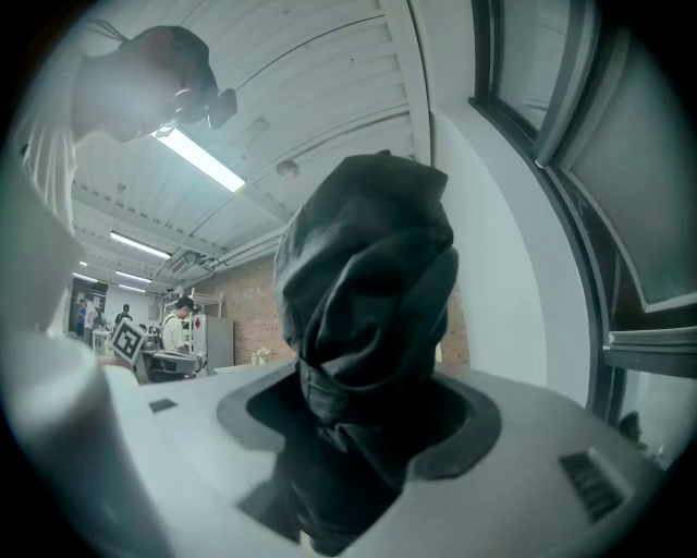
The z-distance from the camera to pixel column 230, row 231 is 2.41 m.
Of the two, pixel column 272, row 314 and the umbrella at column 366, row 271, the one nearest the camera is the umbrella at column 366, row 271.
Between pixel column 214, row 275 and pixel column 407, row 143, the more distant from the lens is pixel column 214, row 275.
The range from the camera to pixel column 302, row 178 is 1.68 m.
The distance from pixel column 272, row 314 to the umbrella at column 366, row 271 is 2.56 m.
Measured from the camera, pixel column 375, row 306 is 0.06 m away.
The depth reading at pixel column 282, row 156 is 1.36 m.
